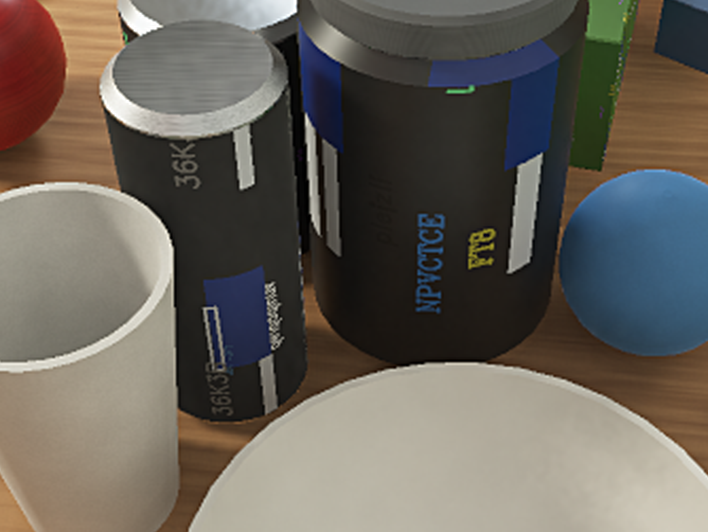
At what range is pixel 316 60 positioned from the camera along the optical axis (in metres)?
0.360

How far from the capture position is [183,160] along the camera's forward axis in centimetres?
33.2

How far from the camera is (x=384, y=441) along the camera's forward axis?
380mm

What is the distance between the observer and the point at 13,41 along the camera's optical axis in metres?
0.483

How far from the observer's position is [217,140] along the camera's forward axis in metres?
0.328

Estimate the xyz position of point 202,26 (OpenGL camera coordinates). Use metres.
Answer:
(-0.044, 0.070, -0.355)

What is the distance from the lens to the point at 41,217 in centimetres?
35.7

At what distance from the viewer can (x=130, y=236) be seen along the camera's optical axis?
0.354 m

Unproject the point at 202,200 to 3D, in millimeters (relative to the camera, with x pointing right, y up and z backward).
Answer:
(-43, 18, -342)

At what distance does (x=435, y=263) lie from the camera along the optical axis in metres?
0.390

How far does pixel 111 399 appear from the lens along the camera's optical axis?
12.81 inches
